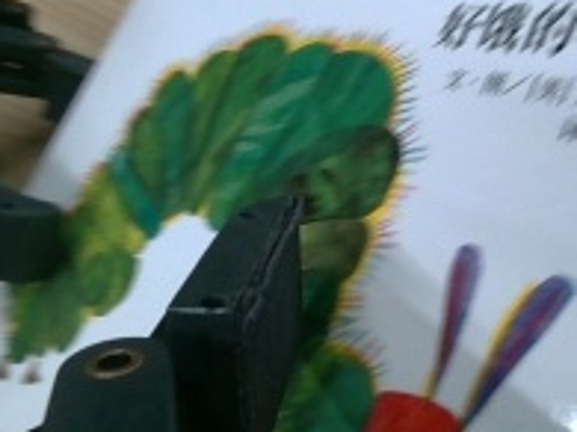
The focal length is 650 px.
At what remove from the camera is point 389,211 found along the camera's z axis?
94 millimetres

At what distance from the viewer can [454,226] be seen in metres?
0.086

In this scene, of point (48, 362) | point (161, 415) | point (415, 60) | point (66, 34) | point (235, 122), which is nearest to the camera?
point (161, 415)

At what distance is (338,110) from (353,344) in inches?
2.22

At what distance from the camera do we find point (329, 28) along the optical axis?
0.147 meters

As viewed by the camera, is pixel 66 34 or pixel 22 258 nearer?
pixel 22 258

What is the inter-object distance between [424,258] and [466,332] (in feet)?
0.040

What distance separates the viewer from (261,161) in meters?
0.142

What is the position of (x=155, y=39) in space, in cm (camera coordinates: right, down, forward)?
(-3.7, -5.0, 19.0)

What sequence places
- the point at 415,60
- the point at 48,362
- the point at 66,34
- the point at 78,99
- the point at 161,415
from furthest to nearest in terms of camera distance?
the point at 66,34 → the point at 78,99 → the point at 48,362 → the point at 415,60 → the point at 161,415

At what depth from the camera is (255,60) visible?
15.3cm

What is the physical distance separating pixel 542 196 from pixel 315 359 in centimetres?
4.1

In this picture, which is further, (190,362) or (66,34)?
(66,34)

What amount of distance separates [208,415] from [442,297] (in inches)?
1.32

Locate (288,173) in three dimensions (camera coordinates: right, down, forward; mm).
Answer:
(1, -9, 140)

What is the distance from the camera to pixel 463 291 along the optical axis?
0.082 meters

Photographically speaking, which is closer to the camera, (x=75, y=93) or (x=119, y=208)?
(x=119, y=208)

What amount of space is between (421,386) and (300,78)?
0.266 feet

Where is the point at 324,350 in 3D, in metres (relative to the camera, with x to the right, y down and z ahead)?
(0.006, 0.020, 0.096)

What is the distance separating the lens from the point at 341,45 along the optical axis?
0.142 m

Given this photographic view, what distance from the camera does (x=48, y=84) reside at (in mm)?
228

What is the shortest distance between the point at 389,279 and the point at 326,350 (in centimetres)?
1.5

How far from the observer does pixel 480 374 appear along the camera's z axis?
3.10 inches
